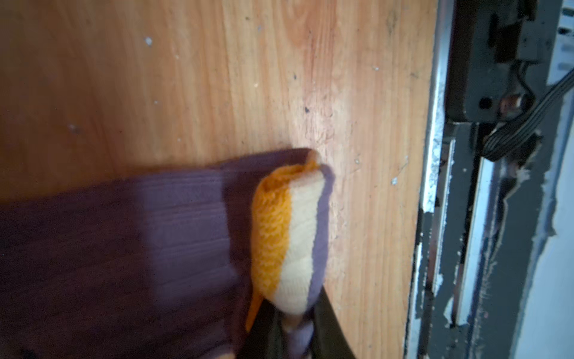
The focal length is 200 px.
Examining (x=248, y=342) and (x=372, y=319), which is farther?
(x=372, y=319)

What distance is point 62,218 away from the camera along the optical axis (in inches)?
2.77

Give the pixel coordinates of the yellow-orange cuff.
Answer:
(273,236)

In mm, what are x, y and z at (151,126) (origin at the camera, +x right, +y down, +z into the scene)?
(-54, -17, 78)

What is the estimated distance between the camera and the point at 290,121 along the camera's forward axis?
9.3 cm

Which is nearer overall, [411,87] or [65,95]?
[65,95]

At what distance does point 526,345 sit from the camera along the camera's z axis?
18.8 cm

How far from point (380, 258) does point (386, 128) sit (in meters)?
0.072

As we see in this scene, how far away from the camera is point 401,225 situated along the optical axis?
0.121 metres

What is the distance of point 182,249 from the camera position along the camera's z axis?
83 millimetres

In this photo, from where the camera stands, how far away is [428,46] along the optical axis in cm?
10.5

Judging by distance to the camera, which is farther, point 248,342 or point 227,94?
point 227,94

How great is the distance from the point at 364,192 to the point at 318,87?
2.25 inches

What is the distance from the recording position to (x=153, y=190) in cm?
7.6

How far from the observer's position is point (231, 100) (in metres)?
0.084

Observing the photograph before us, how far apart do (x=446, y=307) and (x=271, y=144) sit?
17.6 cm

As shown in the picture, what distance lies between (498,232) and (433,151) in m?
0.087

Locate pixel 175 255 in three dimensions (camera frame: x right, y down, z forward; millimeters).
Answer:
(-47, 32, 82)
